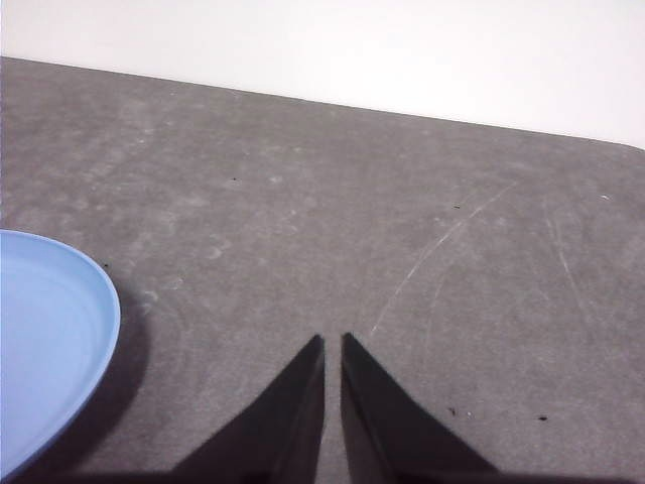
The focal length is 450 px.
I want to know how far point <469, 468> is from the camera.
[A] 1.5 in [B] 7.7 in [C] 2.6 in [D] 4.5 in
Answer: C
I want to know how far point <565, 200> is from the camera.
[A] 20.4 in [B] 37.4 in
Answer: A
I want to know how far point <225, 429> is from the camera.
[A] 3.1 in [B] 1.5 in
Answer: A
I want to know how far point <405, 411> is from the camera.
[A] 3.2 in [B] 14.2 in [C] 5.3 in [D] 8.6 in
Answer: A
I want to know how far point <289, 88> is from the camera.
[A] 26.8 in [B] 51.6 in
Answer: A
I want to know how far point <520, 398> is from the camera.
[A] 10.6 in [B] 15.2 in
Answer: A
